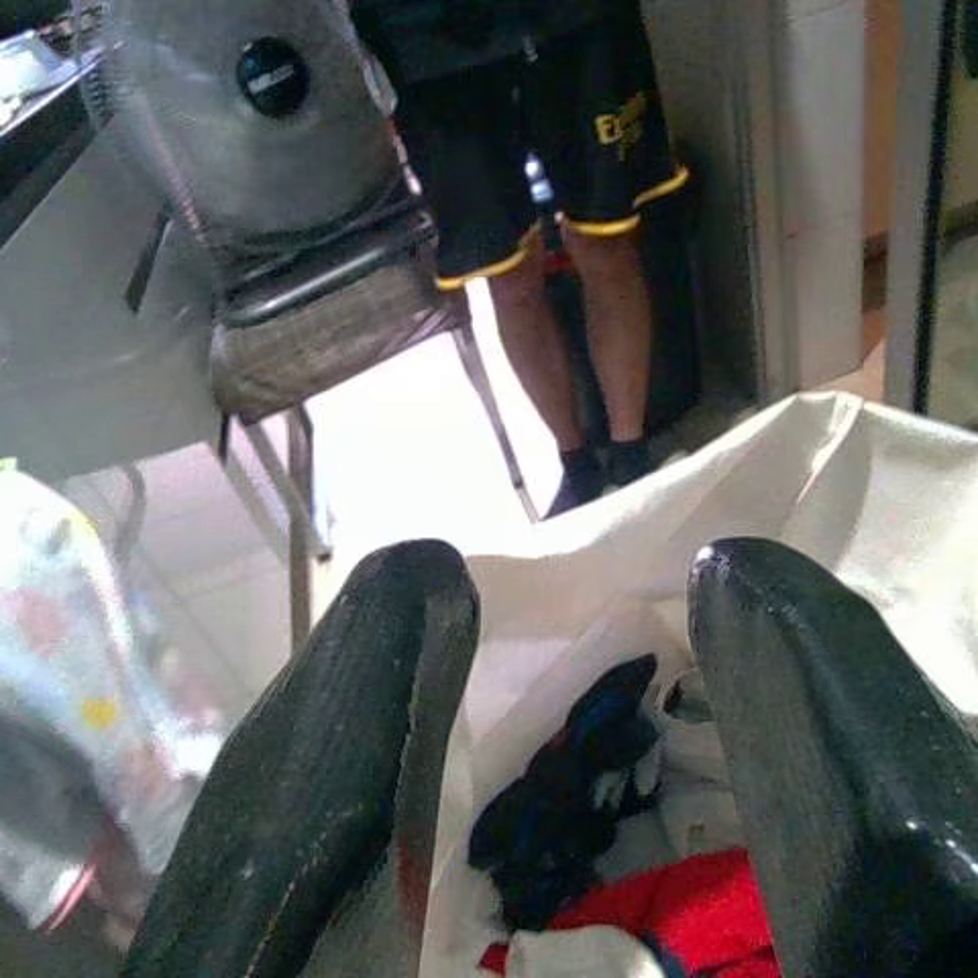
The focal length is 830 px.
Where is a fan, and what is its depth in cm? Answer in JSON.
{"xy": [245, 102], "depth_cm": 108.1}
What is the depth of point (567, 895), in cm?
52.0
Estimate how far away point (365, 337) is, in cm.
114.3
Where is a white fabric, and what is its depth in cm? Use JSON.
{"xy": [579, 946], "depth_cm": 46.3}
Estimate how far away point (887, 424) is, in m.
0.378
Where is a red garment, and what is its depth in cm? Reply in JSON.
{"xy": [697, 907], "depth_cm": 47.1}
